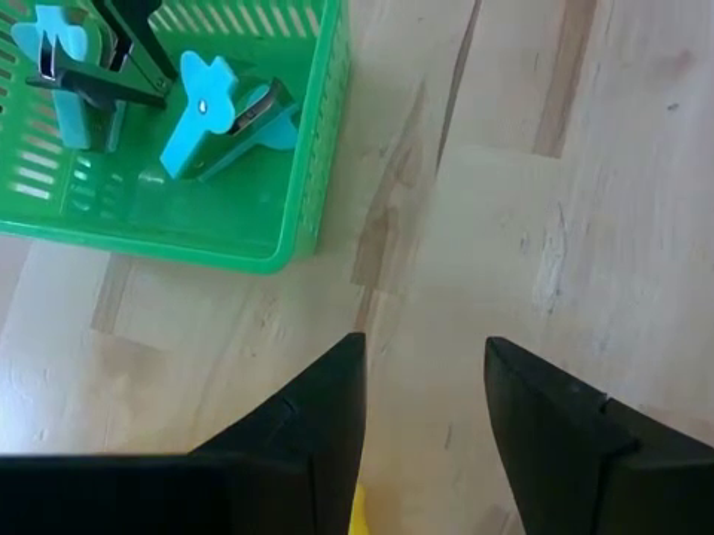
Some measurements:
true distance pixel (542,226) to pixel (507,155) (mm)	30
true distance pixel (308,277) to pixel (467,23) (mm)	121
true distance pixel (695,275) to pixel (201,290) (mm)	188
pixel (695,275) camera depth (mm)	160
